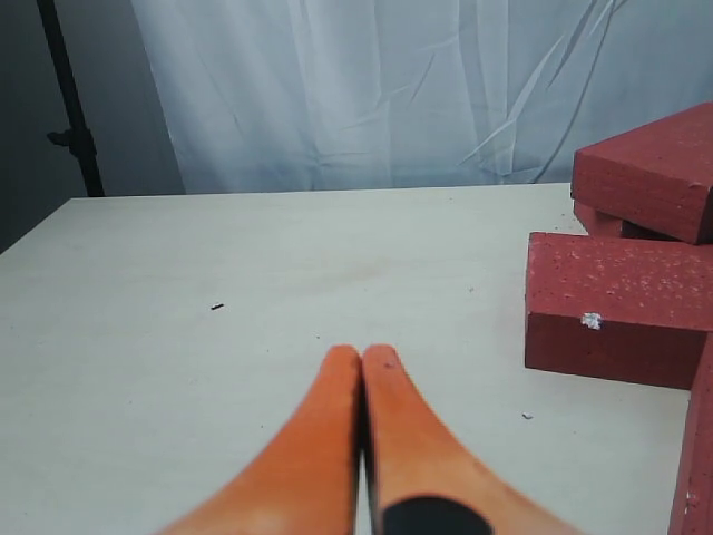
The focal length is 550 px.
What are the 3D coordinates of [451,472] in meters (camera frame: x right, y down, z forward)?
(0.013, 0.030, 0.071)

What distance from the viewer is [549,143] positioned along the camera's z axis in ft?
2.355

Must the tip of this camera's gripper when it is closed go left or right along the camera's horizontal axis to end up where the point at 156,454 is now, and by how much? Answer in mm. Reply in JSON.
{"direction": "left", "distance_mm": 126}

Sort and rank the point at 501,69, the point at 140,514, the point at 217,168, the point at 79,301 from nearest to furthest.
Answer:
1. the point at 140,514
2. the point at 79,301
3. the point at 501,69
4. the point at 217,168

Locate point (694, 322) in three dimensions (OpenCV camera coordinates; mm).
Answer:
(219, 51, 357)

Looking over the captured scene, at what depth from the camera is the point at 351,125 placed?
2.337ft

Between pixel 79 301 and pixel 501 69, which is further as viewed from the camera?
pixel 501 69

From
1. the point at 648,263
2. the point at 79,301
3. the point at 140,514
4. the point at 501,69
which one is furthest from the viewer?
the point at 501,69

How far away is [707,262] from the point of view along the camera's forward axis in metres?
0.417

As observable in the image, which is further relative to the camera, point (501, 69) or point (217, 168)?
point (217, 168)

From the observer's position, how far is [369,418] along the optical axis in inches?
3.64

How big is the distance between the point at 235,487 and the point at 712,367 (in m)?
0.333

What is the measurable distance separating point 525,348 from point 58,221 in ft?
1.827

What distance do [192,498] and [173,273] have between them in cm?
26.6

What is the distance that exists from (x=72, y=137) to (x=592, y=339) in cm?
66.4

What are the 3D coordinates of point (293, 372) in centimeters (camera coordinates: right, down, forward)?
(-4.5, 9.6, 40.6)

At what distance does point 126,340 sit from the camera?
1.485ft

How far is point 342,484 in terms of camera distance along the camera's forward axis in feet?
0.225

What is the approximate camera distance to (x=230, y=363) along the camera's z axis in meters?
0.419

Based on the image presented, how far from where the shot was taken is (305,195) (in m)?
0.694

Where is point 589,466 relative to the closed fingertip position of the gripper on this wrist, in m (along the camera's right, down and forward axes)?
(0.135, 0.098, 0.203)

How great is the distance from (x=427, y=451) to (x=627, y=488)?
0.961 feet

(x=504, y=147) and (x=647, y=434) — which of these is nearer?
(x=647, y=434)

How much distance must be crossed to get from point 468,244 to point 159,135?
44.1 centimetres

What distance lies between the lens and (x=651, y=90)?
68.3 centimetres

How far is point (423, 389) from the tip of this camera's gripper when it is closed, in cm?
27.7

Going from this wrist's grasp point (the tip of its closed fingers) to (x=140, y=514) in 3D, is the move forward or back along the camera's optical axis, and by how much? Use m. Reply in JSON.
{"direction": "forward", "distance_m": 0.192}
